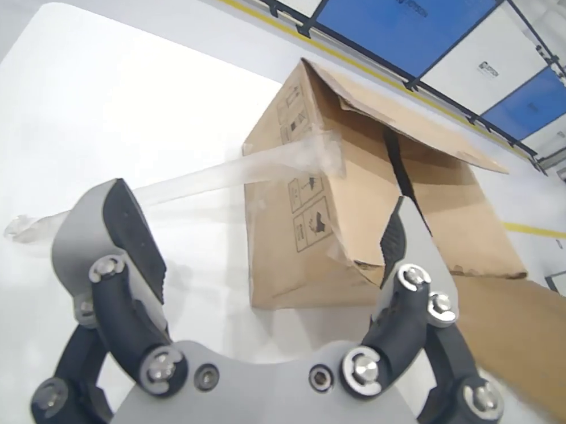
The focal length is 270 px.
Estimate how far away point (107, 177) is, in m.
0.30
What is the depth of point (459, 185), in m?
0.37
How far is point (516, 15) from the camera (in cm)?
225.5
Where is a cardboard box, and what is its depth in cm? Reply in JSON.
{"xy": [315, 231], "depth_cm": 22.4}
